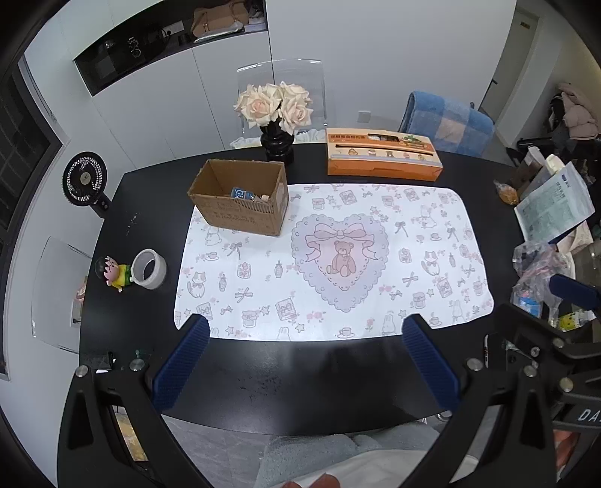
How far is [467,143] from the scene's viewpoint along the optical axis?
2.465 ft

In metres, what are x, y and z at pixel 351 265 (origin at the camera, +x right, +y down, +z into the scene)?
(0.102, 0.037, 0.509)

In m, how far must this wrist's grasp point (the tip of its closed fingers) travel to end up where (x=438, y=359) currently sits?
0.08

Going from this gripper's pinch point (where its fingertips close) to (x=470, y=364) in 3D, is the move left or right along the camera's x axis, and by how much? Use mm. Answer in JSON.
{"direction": "right", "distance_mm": 64}

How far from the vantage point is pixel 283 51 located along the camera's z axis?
2.910 feet

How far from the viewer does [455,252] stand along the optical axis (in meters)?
0.51

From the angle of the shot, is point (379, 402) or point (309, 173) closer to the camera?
point (379, 402)

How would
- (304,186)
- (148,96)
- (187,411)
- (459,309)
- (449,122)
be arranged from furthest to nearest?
(148,96) > (449,122) > (304,186) > (459,309) > (187,411)

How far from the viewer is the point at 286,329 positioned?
1.493ft

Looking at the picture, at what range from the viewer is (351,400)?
1.272 feet

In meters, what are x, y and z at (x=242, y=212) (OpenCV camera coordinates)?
(-0.131, -0.075, 0.464)

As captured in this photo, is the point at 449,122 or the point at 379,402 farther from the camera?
the point at 449,122

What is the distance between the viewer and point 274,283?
0.50 metres

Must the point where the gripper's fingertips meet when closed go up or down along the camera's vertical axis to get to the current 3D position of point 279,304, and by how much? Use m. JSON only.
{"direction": "down", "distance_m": 0.084}

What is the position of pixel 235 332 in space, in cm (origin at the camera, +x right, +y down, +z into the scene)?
(-15.0, 17.9, 45.2)

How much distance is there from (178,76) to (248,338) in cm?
141.3

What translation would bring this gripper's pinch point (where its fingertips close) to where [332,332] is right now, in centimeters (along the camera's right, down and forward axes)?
(5.6, 13.7, 31.9)

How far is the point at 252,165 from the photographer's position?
1.572 feet

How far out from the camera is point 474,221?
1.811 feet

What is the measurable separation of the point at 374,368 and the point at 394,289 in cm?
17.9

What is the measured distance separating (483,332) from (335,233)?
464 millimetres

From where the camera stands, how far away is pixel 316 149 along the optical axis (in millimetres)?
668

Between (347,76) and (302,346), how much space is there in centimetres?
135.9

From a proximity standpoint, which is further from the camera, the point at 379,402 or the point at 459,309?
the point at 459,309

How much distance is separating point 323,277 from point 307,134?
2.958 ft

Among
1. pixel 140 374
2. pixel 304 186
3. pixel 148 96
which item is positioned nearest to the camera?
pixel 140 374

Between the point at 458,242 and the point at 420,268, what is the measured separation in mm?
154
